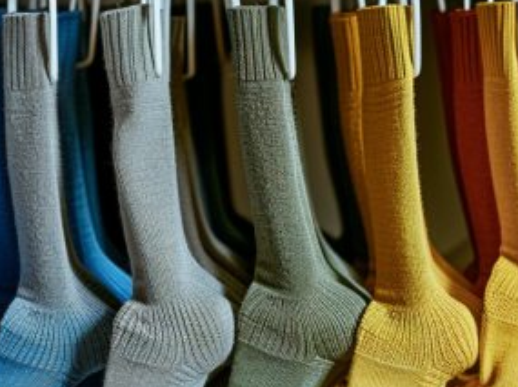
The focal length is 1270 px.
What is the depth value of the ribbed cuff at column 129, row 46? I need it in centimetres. 98.1
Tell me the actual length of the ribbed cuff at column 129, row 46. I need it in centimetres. 5.8
